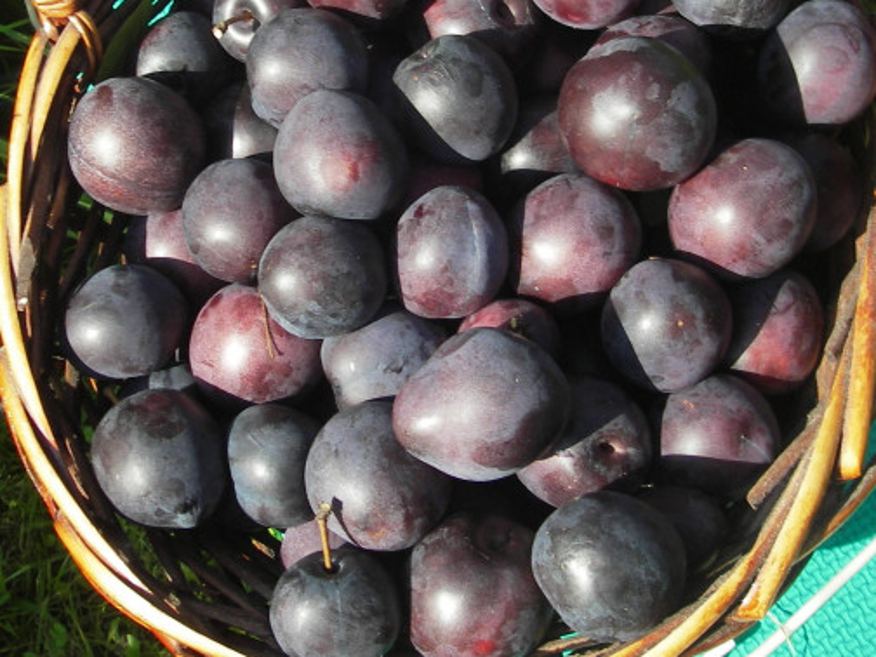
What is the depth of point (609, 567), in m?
0.398
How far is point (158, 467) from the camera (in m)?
0.436
